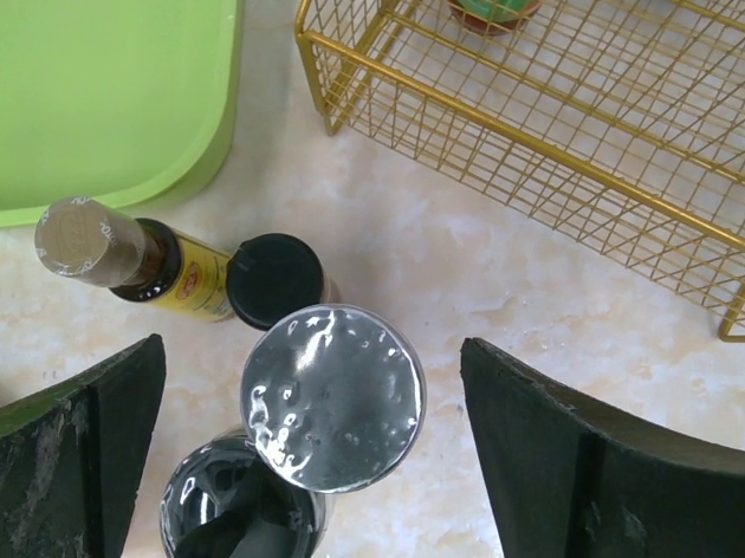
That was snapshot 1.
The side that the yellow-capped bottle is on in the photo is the left.
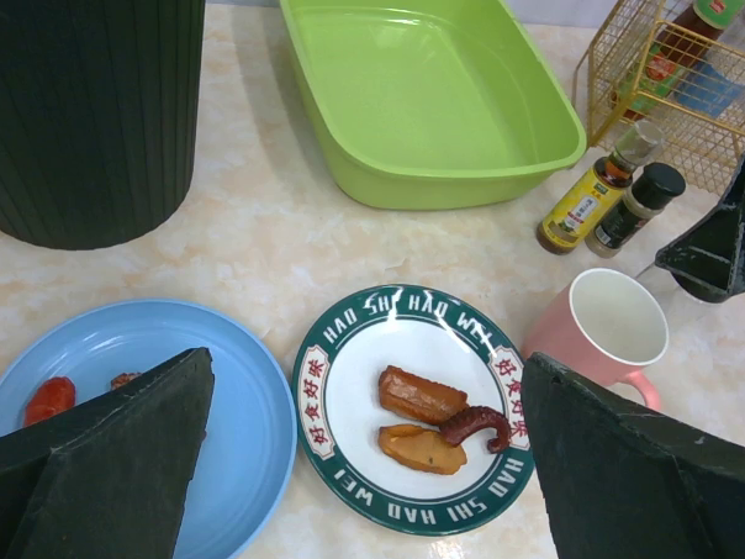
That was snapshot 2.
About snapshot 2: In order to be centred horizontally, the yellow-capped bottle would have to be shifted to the left.
